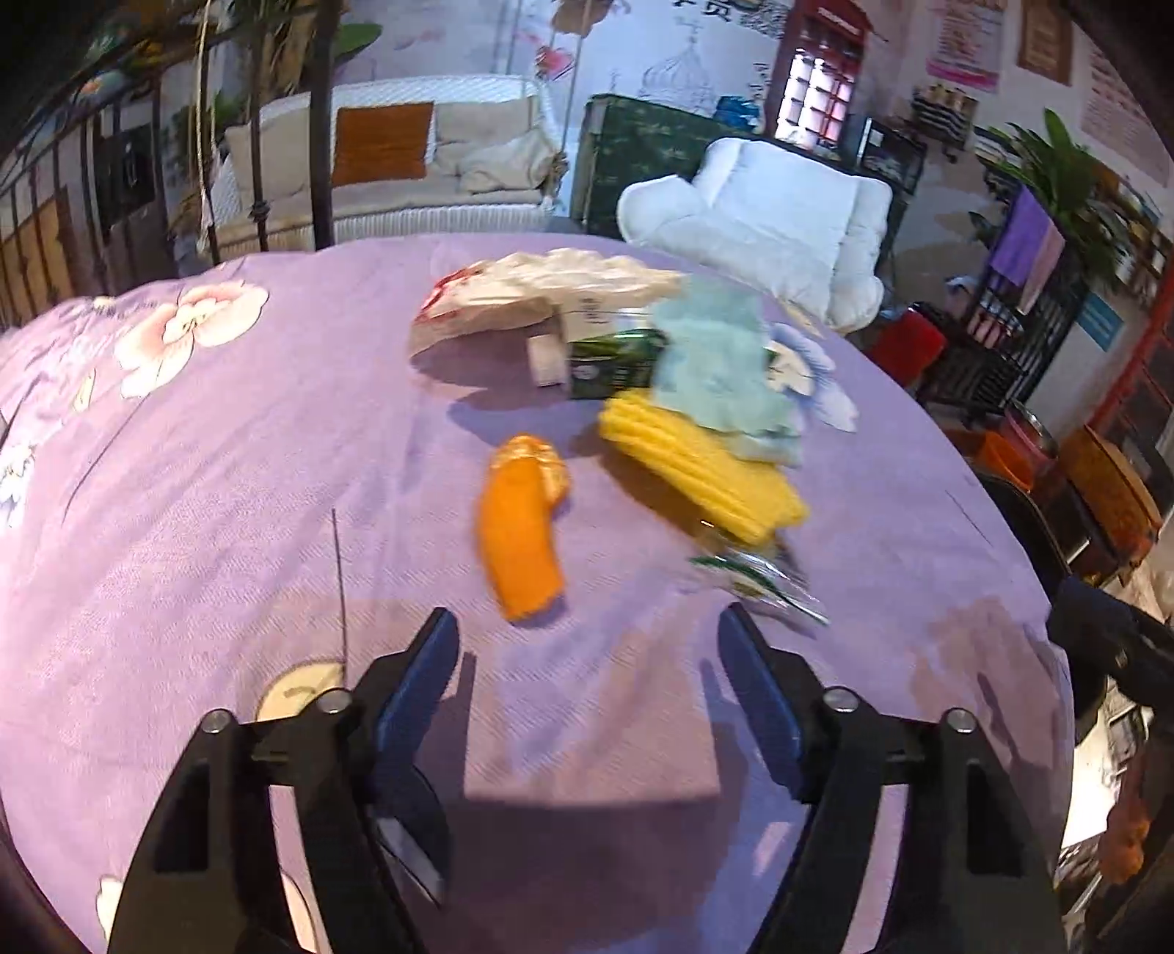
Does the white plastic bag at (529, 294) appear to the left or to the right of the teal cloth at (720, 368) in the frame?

left

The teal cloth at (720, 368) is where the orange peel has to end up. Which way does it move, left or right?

right

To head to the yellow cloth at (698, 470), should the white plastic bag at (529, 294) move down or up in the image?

down

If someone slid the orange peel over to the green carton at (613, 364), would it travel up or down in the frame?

up

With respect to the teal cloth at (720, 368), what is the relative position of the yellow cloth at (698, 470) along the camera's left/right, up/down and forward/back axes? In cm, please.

left: 1.8, down: 4.9, back: 2.3

